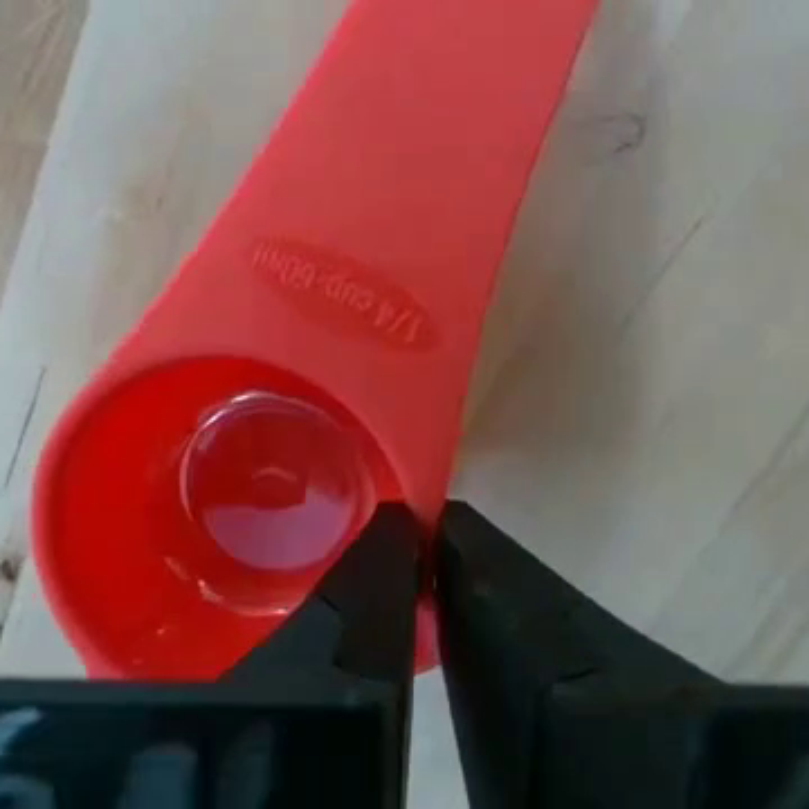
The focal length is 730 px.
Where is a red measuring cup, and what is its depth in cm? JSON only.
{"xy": [261, 416], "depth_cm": 12.2}
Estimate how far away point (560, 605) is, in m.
0.073
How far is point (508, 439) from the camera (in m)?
0.128
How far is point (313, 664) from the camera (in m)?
0.060
